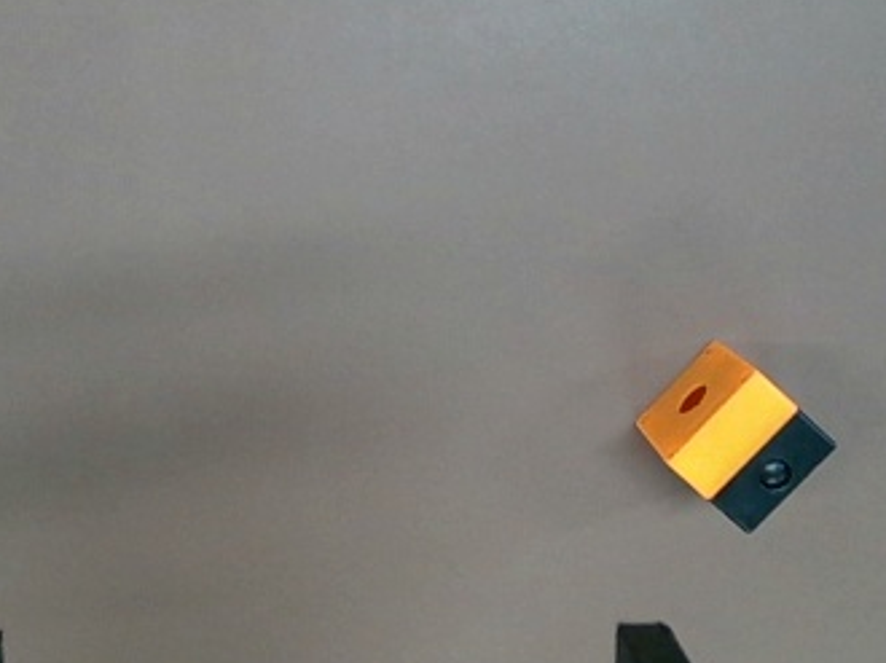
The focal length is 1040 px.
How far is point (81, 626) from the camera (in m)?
0.661
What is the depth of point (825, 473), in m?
0.642
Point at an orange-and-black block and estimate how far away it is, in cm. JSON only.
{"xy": [723, 425], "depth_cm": 56.3}
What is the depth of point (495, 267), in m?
0.621
